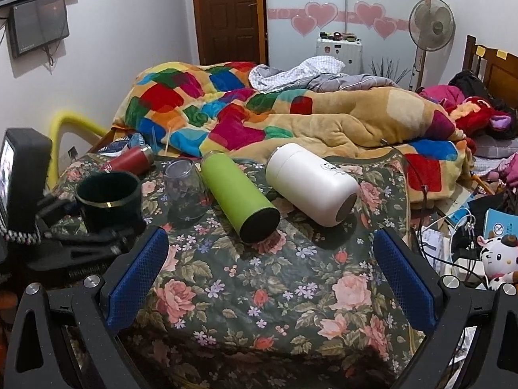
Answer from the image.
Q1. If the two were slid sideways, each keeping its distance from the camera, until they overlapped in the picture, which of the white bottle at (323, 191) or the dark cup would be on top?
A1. the dark cup

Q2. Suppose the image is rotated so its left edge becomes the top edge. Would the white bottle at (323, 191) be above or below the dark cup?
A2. below

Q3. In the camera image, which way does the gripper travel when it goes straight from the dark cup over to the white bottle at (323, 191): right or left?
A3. right

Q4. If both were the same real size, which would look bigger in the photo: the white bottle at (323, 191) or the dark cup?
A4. the dark cup

